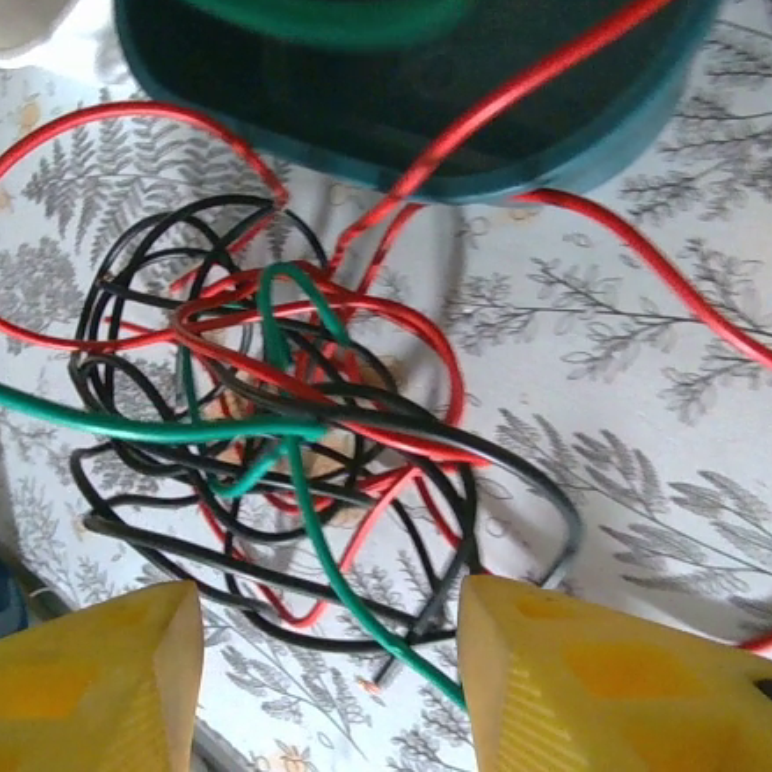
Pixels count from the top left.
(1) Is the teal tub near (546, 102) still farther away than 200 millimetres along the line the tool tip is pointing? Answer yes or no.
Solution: no
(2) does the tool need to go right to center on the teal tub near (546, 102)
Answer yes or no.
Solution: yes
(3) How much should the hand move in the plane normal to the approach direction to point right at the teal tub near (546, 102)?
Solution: right: 64 millimetres and up: 53 millimetres
